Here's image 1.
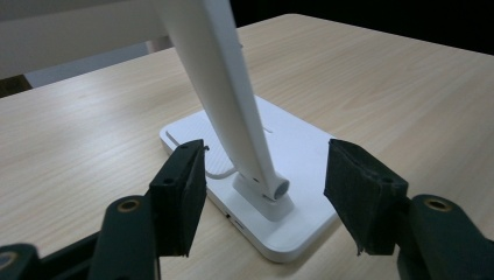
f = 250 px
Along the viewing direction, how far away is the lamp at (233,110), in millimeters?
The lamp at (233,110) appears at a camera distance of 100 mm.
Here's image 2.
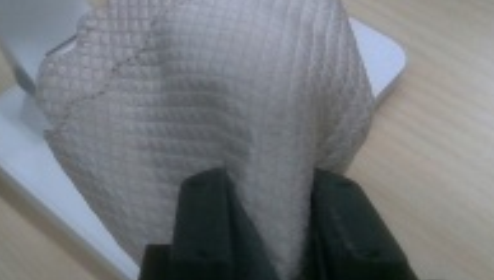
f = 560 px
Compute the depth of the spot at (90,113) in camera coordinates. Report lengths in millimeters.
The spot at (90,113) lies at roughly 108 mm from the camera.
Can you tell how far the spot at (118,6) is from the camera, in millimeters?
The distance from the camera to the spot at (118,6) is 117 mm.
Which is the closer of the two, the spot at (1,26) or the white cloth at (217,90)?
Of the two, the spot at (1,26) and the white cloth at (217,90), the one nearest the camera is the white cloth at (217,90).
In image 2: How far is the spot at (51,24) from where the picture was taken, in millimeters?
Relative to the camera, the spot at (51,24) sits at a depth of 207 mm.
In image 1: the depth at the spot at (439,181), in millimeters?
The camera depth at the spot at (439,181) is 205 mm.
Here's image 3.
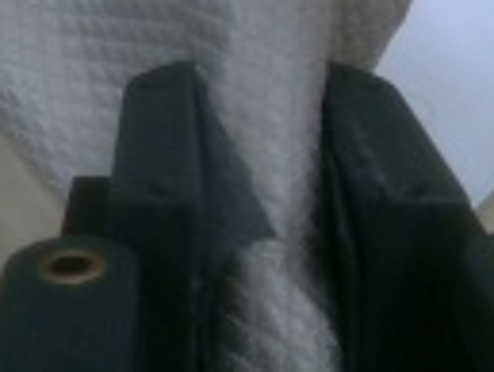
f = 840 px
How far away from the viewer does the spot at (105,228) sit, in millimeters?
From the viewpoint of this photo, the spot at (105,228) is 81 mm away.
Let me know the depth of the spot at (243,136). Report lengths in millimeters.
The distance between the lens and the spot at (243,136) is 87 mm.
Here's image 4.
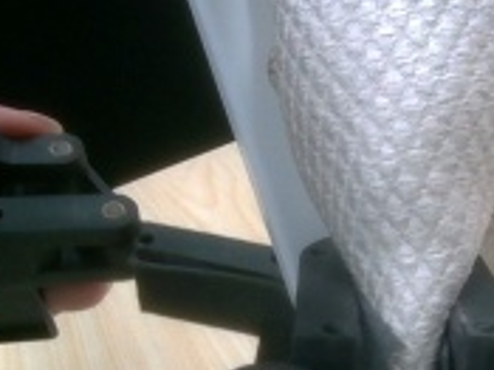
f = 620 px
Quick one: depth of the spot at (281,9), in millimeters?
Relative to the camera, the spot at (281,9) sits at a depth of 86 mm.
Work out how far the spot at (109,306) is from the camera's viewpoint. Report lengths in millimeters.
The range from the camera to the spot at (109,306) is 345 mm.
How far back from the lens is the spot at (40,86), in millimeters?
Looking through the camera, the spot at (40,86) is about 761 mm away.
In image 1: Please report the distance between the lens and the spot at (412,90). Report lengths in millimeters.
The spot at (412,90) sits 314 mm from the camera.
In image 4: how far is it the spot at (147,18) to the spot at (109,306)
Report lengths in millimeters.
The spot at (109,306) lies at a distance from the spot at (147,18) of about 513 mm.
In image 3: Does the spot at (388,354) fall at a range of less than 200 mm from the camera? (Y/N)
Y.
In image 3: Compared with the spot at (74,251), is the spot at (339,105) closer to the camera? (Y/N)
N.
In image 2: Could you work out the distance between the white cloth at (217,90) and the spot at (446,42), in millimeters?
The distance separating the white cloth at (217,90) and the spot at (446,42) is roughly 236 mm.
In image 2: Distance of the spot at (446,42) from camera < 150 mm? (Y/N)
N.
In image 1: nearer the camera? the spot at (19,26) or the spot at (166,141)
Out of the spot at (19,26) and the spot at (166,141), closest to the camera is the spot at (166,141).
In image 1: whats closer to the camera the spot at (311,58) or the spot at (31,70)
Looking at the spot at (311,58) and the spot at (31,70), what sits nearer the lens is the spot at (311,58).
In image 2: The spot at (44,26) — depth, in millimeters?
The camera sees the spot at (44,26) at a depth of 205 mm.
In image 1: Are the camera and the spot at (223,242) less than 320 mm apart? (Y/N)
Y.
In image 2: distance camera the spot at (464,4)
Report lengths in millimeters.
Measured from the camera, the spot at (464,4) is 320 mm away.
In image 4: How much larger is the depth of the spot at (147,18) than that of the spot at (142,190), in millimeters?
The front-to-back separation from the spot at (142,190) back to the spot at (147,18) is 325 mm.
